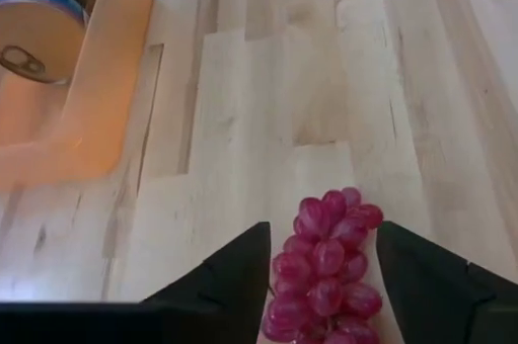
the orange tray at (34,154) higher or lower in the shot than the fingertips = higher
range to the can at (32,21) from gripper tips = 33.6 centimetres
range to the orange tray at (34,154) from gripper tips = 23.9 centimetres
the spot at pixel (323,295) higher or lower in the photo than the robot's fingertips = lower
